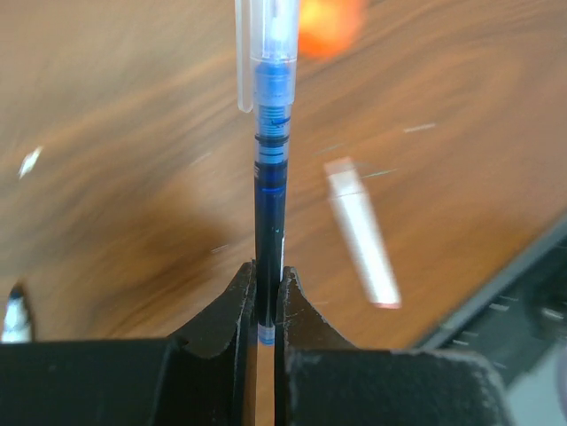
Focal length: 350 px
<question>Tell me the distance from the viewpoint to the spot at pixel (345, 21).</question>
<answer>Approximately 19.3 centimeters.</answer>
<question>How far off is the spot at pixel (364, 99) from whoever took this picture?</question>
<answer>Maybe 21.1 centimeters.</answer>
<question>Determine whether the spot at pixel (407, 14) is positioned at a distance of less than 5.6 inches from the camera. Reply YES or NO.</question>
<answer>NO.</answer>
